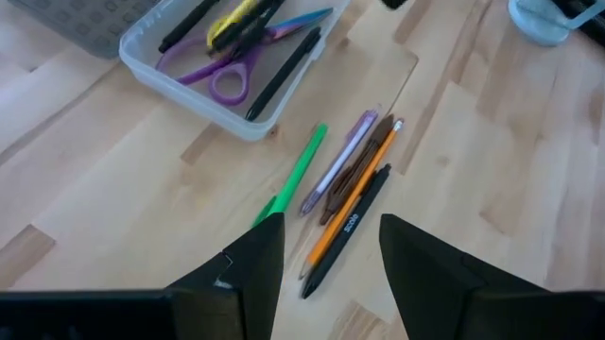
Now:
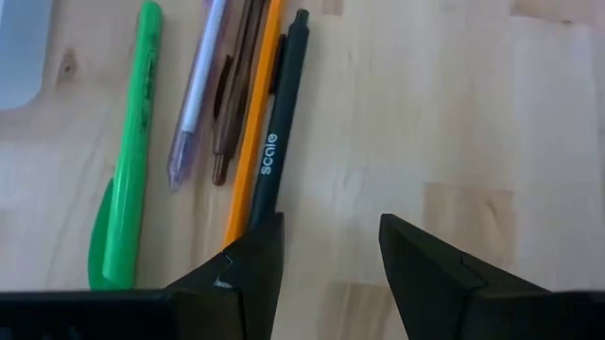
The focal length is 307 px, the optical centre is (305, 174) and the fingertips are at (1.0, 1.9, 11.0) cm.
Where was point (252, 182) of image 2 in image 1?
[337, 231]
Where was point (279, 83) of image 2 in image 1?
[370, 193]
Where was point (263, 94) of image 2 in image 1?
[361, 194]
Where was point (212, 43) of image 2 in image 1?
[345, 158]
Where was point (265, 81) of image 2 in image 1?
[361, 187]
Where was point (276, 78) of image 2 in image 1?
[369, 190]
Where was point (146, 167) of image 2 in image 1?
[292, 198]
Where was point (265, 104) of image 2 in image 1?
[356, 198]
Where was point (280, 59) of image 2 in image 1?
[371, 183]
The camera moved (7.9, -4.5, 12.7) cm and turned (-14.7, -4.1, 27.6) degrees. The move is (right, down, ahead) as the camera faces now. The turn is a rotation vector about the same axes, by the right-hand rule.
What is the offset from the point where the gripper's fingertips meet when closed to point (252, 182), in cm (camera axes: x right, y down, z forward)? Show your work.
Match in image 1: (337, 231)
Lens distortion: small
Corrected for the turn = (337, 231) rotated by (14.7, 4.1, -27.6) degrees = (363, 128)
Disparity in x = 363 - 252 = 111 px
Pixels from centre = 363 - 305 = 58 px
Depth = (focal length * move right - pixels from centre * move ahead) / disparity = (307 * 7.9 - 58 * 12.7) / 111 = (2425.3 - 736.6) / 111 = 1688.7 / 111 = 15.2 cm
Right of the camera = (x - centre x) * depth / focal length = (252 - 305) * 15.2 / 307 = -2.6 cm
Down from the camera = (y - centre y) * depth / focal length = (182 - 174) * 15.2 / 307 = 0.4 cm
From the fingertips = (right, down, depth) - fingertips = (-2.6, 0.4, 15.2) - (1.0, 1.9, 11.0) = (-3.6, -1.5, 4.2) cm
Would closing now pinch that exact spot? no
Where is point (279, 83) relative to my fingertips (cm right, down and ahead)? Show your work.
Match in image 1: (370, 193)
Lens distortion: small
Corrected for the turn = (370, 193) rotated by (14.7, 4.1, -27.6) degrees = (377, 76)
Disparity in x = 377 - 279 = 98 px
Pixels from centre = 377 - 305 = 72 px
Depth = (focal length * move right - pixels from centre * move ahead) / disparity = (307 * 7.9 - 72 * 12.7) / 98 = (2425.3 - 914.4) / 98 = 1510.9 / 98 = 15.4 cm
Right of the camera = (x - centre x) * depth / focal length = (279 - 305) * 15.4 / 307 = -1.3 cm
Down from the camera = (y - centre y) * depth / focal length = (83 - 174) * 15.4 / 307 = -4.6 cm
From the fingertips = (right, down, depth) - fingertips = (-1.3, -4.6, 15.4) - (1.0, 1.9, 11.0) = (-2.3, -6.5, 4.4) cm
Would closing now pinch that exact spot? no
